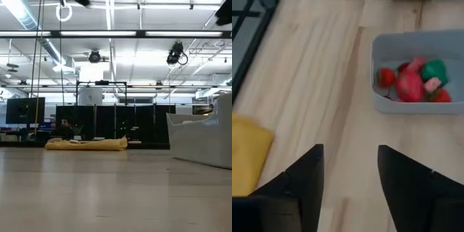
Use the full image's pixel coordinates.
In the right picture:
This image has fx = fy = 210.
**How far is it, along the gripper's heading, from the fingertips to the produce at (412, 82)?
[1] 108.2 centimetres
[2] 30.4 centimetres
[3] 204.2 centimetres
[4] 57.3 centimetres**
[2]

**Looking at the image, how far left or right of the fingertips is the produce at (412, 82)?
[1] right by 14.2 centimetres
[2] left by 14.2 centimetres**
[1]

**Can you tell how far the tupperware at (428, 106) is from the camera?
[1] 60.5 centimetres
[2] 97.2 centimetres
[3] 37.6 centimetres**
[3]

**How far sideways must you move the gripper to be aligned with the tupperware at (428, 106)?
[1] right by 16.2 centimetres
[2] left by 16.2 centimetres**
[1]

